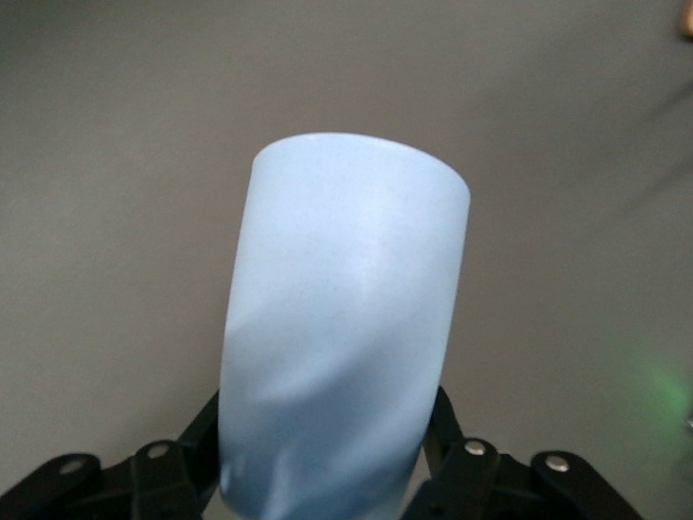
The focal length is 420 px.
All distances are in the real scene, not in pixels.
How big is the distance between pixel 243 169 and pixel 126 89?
12.4 cm

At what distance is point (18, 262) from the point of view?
428mm

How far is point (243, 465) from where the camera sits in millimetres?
114

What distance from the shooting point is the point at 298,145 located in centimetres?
11.5

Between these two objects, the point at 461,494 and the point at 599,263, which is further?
the point at 599,263

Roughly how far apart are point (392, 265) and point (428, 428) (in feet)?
0.205

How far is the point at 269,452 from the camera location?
0.110 m

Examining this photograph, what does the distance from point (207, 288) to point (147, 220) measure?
0.302ft

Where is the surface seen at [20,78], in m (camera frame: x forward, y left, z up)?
(0.372, 0.295, 0.164)

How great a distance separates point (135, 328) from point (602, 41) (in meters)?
0.558

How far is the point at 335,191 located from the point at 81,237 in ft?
1.357

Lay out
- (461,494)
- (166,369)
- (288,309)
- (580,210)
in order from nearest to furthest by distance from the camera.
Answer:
(461,494), (288,309), (580,210), (166,369)

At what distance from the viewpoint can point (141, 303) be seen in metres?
0.452

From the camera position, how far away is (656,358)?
521mm

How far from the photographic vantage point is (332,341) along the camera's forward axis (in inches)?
4.22

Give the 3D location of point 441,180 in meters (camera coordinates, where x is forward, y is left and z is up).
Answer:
(0.117, -0.025, 0.023)

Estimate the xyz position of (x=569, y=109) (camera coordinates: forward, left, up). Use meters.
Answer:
(0.412, -0.217, 0.150)

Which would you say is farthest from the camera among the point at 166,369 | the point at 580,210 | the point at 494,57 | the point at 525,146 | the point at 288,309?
the point at 166,369

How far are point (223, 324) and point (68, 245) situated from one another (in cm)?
17.6

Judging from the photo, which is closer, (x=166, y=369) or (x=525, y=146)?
(x=525, y=146)

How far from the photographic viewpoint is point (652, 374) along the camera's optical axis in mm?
530

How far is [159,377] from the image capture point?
1.590ft

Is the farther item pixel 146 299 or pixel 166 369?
pixel 166 369
